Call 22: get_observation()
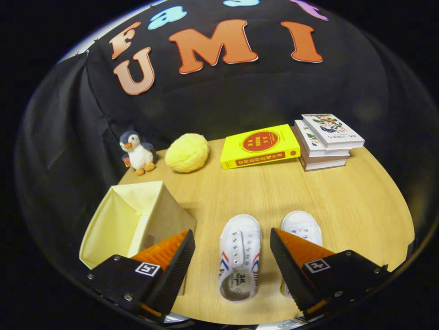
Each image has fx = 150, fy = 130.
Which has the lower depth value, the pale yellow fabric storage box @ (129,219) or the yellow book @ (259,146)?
the pale yellow fabric storage box
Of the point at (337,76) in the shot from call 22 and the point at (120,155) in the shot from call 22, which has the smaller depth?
the point at (337,76) in the shot from call 22
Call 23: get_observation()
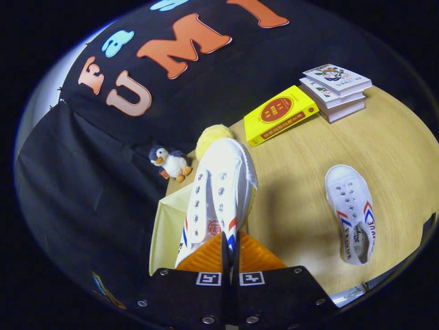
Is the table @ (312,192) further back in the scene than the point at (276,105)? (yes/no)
no
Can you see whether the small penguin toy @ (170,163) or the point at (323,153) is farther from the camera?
the small penguin toy @ (170,163)
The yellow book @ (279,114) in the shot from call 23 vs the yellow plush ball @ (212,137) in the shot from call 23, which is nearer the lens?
the yellow book
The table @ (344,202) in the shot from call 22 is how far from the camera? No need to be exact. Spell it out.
twenty-eight centimetres
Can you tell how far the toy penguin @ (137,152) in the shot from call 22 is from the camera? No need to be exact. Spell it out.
sixty-two centimetres
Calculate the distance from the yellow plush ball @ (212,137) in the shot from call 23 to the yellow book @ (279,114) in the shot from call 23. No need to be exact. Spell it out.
twenty-five centimetres
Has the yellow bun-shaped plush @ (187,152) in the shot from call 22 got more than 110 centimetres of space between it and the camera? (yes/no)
no
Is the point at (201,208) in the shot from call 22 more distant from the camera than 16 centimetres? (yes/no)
yes
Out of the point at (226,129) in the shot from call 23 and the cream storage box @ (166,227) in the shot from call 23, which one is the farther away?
the point at (226,129) in the shot from call 23
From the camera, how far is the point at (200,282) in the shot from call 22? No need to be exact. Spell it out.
twenty-two centimetres
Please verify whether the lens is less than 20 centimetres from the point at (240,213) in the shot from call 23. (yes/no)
yes
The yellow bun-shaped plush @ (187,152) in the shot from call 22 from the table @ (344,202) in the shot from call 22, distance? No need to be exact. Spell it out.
fifty-two centimetres
